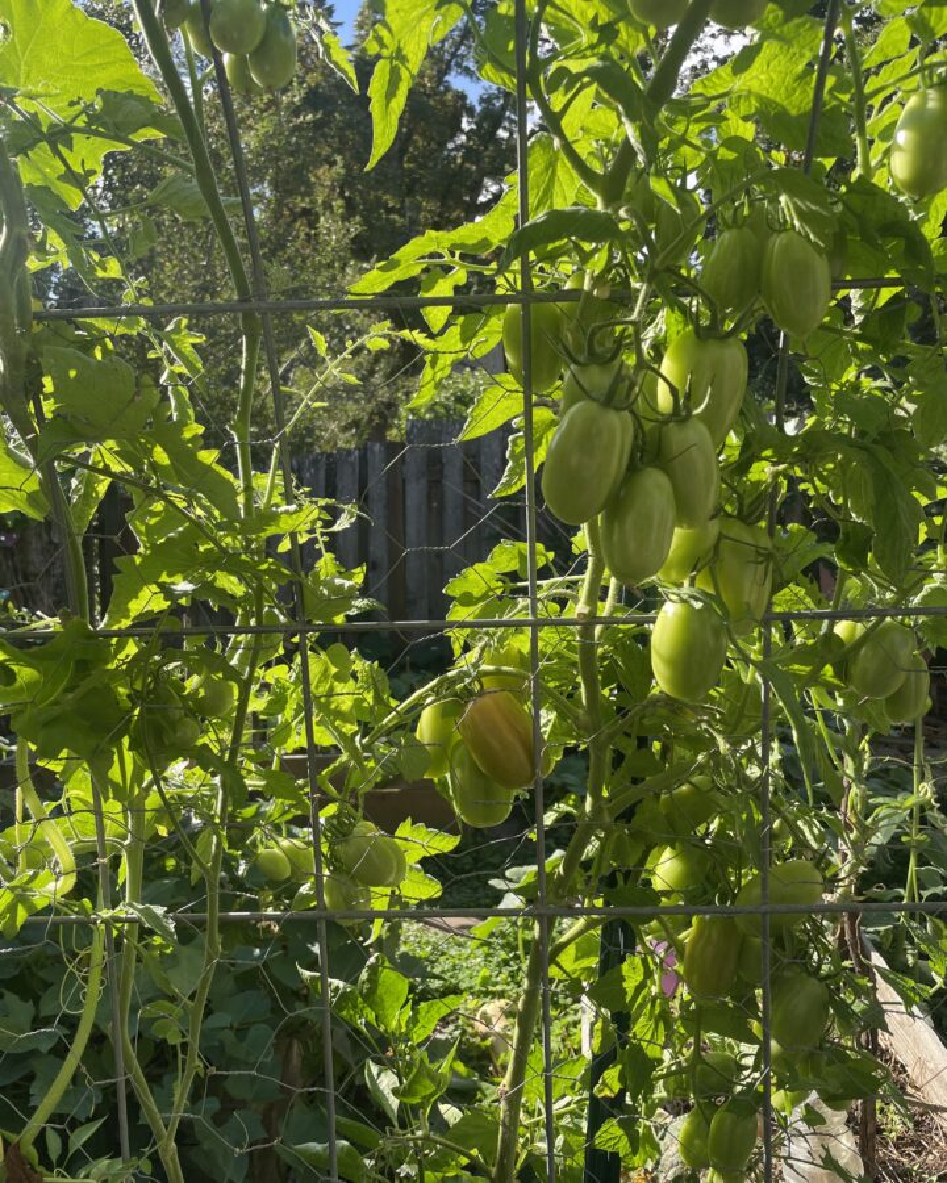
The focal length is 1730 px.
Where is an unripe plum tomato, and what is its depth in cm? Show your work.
Position in the image: (585, 460)
Opposite edges: (563, 521), (607, 406)
Size in the image = sqrt((607 - 563)**2 + (521 - 406)**2) = 123 px
Real size ~ 7.5 cm
Depth = focal length * real size / size in the image = 1730 * 7.5 / 123 = 105.5 cm
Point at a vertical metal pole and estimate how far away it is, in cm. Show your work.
Position in the image: (300, 602)
Opposite edges: (213, 58), (332, 1178)
Size in the image = sqrt((332 - 213)**2 + (1178 - 58)**2) = 1126 px
Real size ~ 79.4 cm
Depth = focal length * real size / size in the image = 1730 * 79.4 / 1126 = 122.0 cm
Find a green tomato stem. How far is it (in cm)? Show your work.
Position in the image: (75, 1045)
Opposite edges: (28, 1148), (104, 929)
Size in the image = sqrt((104 - 28)**2 + (1148 - 929)**2) = 232 px
Real size ~ 17.4 cm
Depth = focal length * real size / size in the image = 1730 * 17.4 / 232 = 129.7 cm
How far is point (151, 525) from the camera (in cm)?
123.1
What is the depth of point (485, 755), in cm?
125.3
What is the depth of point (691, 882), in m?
1.333
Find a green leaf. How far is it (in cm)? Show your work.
Position in the image: (563, 230)
Opposite edges: (507, 245), (614, 220)
Size in the image = sqrt((614 - 507)**2 + (245 - 220)**2) = 110 px
Real size ~ 6.6 cm
Depth = focal length * real size / size in the image = 1730 * 6.6 / 110 = 103.8 cm
